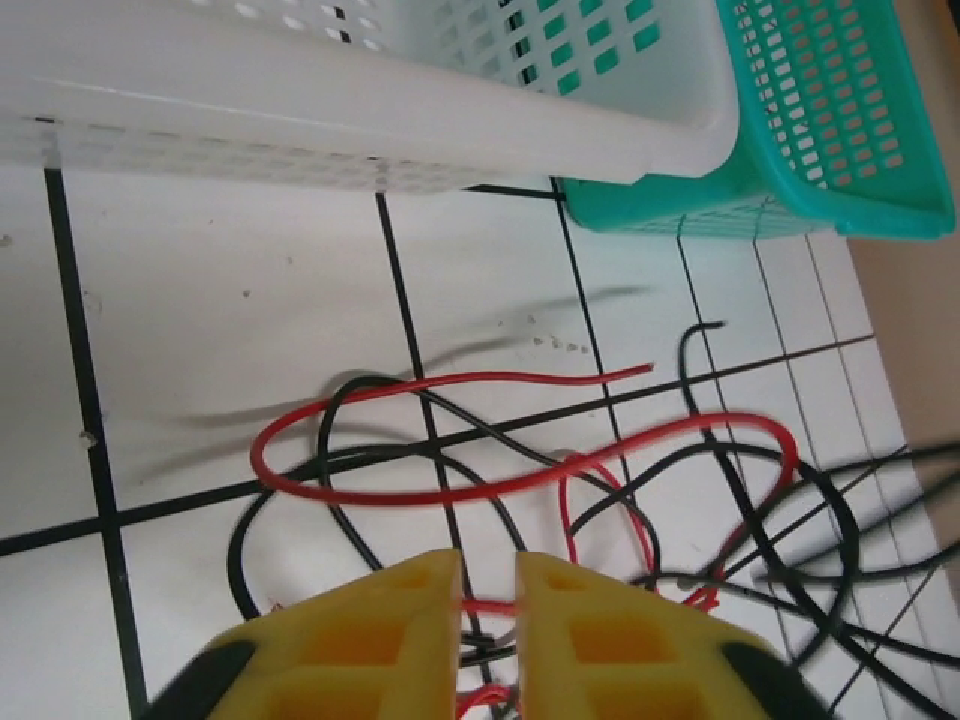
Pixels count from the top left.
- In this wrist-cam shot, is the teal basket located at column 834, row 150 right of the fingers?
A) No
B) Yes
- B
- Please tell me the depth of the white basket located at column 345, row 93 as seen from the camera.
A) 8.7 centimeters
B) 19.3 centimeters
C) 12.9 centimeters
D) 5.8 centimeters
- A
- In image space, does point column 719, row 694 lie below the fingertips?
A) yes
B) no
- A
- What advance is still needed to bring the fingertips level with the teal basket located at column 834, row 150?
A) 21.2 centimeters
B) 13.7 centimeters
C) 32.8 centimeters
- C
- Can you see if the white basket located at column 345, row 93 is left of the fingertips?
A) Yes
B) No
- A
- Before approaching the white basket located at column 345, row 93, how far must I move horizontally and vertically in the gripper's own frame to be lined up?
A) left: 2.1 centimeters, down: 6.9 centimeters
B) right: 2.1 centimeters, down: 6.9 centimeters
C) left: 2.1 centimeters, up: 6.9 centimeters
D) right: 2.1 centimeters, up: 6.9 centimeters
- C
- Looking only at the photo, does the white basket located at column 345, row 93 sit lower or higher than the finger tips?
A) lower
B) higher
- B
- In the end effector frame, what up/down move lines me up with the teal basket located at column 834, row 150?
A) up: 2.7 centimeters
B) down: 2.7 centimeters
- A
